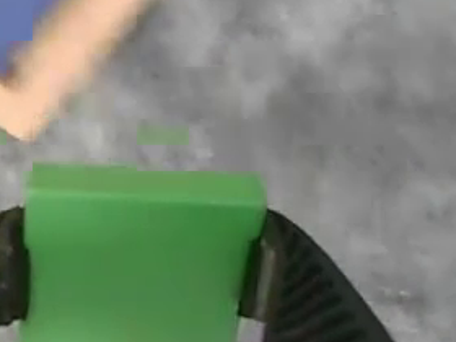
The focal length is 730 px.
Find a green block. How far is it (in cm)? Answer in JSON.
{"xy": [139, 253], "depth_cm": 12.2}
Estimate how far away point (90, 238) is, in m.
0.120
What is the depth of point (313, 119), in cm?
17.3
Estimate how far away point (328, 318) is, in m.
0.102
